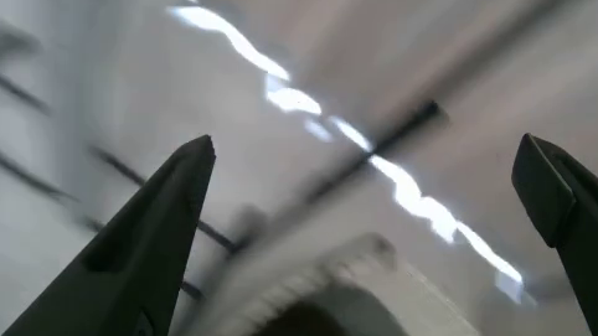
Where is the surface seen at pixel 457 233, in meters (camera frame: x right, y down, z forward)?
(0.614, 0.254, 1.515)

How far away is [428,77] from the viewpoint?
110.9cm

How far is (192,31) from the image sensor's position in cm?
133.6

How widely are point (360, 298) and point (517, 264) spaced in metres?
0.917

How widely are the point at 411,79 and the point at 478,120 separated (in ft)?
0.765

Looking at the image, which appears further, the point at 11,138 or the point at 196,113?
the point at 196,113

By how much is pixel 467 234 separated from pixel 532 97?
2.074 feet

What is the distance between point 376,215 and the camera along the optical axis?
4.480ft

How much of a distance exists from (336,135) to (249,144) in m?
0.339

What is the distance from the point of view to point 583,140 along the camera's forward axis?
1.017 meters

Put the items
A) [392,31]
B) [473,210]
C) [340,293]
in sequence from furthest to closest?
[473,210] → [392,31] → [340,293]

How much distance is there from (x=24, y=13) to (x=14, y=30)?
7.1cm

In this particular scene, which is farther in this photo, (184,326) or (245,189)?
(245,189)

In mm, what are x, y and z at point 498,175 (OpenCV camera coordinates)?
(635, 23, 1228)

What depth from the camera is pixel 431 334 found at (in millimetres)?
795

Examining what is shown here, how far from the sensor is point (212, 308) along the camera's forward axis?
94.8 cm

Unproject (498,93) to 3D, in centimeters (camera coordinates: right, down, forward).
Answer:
(54.7, -20.6, 105.1)

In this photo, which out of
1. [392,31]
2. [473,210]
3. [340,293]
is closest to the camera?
[340,293]

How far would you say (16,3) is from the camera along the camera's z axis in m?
1.083

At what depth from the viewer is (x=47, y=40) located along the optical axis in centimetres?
107.5

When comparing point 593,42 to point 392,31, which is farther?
point 392,31

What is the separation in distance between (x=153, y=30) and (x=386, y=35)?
2.336 feet

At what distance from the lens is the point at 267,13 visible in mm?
1235
